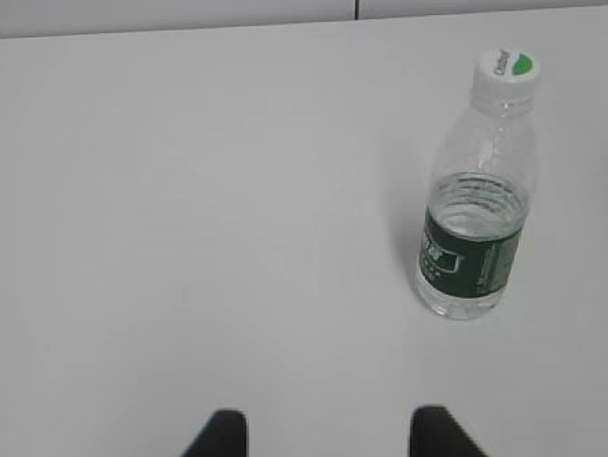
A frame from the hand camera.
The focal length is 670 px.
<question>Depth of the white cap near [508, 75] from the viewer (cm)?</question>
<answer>33.2 cm or so.</answer>
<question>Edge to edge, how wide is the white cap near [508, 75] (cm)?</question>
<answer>Around 3.1 cm, I'd say.</answer>
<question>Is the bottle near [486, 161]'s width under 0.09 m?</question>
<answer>yes</answer>
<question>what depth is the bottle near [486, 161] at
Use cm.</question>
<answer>I'd say 36.6 cm.</answer>
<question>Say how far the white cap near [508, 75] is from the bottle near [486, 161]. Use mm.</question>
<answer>~51 mm</answer>
